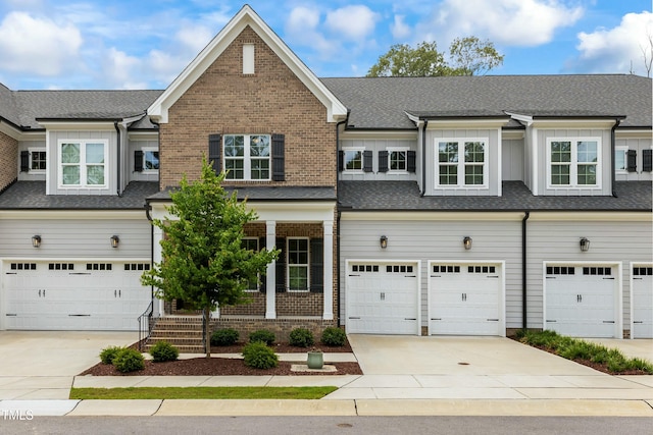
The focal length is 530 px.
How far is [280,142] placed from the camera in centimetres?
1736

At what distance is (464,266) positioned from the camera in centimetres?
1820

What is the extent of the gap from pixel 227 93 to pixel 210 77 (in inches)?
28.7

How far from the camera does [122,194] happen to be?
750 inches

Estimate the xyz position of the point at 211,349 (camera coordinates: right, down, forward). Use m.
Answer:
(-3.28, 3.79, 15.02)

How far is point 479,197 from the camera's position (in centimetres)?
1858

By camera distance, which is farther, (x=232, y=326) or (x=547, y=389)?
(x=232, y=326)

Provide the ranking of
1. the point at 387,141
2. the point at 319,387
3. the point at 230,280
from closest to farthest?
the point at 319,387 < the point at 230,280 < the point at 387,141

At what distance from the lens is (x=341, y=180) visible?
19812mm

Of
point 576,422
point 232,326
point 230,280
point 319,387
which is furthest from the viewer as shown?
point 232,326

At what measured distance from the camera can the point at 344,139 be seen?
64.9ft

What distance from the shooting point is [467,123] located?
18.5 meters

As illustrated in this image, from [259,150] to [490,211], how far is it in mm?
7986

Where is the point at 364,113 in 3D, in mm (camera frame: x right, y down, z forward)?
(1518, -4129, 20859)

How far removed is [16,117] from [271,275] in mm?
13339

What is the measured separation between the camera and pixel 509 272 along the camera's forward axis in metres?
18.0

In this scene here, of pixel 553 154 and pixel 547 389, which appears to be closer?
pixel 547 389

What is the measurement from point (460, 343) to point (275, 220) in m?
7.02

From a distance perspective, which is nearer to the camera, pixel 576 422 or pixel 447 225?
pixel 576 422

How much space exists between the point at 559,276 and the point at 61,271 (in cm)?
1735

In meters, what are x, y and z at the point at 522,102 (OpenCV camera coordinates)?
(8.07, -4.74, 21.61)

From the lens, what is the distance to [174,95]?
17344 millimetres

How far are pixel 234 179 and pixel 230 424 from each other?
10.1m
